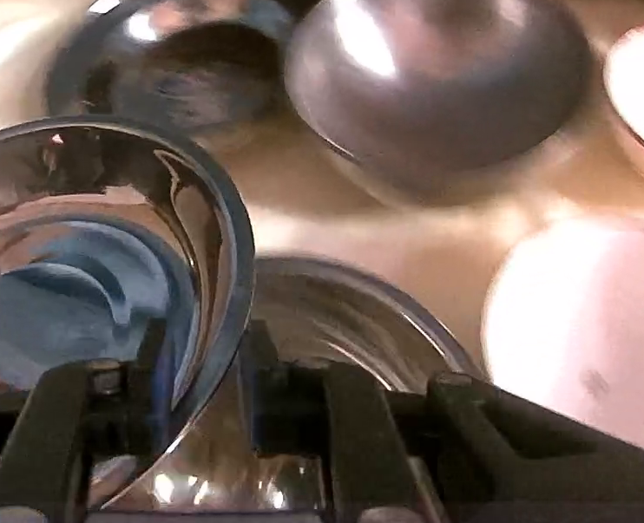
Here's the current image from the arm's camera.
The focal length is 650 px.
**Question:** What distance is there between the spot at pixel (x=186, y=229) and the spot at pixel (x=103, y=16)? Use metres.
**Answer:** approximately 0.236 meters

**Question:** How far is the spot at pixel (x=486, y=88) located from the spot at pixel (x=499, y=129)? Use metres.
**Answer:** approximately 0.023 meters

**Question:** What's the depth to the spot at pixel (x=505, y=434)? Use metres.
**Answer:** approximately 0.080 meters

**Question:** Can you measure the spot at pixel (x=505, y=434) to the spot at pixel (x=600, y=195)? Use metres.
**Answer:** approximately 0.179 meters

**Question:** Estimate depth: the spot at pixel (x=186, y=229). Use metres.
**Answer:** approximately 0.170 meters

